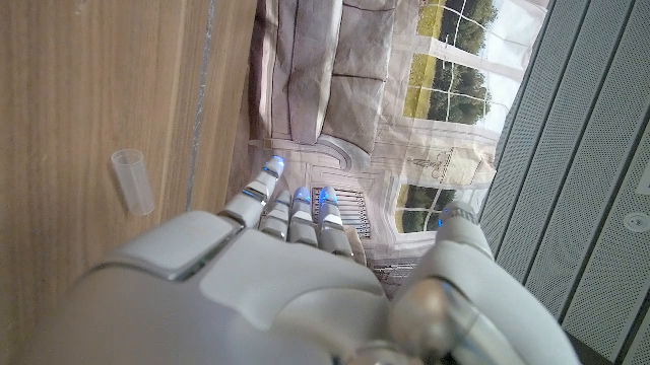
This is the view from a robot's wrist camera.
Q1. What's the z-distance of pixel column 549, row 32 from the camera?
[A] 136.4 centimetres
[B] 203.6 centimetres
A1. [A]

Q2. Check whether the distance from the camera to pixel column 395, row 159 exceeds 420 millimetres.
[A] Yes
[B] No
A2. [A]

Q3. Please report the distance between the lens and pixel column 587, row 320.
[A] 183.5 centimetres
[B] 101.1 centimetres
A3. [B]

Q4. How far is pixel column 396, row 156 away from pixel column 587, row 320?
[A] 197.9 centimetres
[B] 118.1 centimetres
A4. [B]

